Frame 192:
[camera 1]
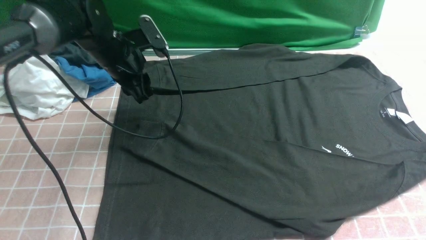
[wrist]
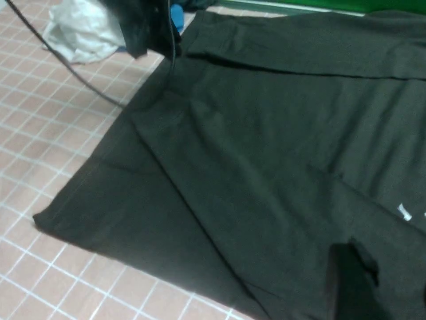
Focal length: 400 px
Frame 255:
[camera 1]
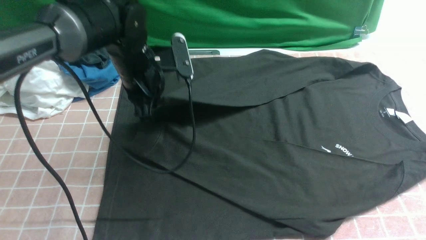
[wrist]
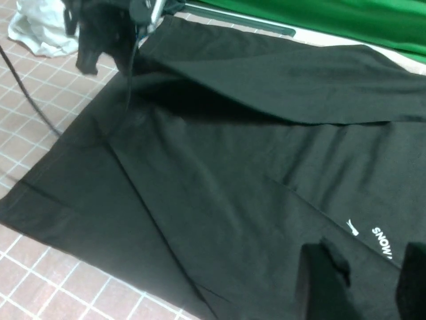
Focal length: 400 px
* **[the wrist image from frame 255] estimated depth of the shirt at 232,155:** 22.8 in
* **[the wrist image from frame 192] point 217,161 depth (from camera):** 22.2 in
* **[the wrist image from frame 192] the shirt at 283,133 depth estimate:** 22.4 in
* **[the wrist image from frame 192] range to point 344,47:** 25.3 in
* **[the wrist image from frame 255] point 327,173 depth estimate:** 21.3 in
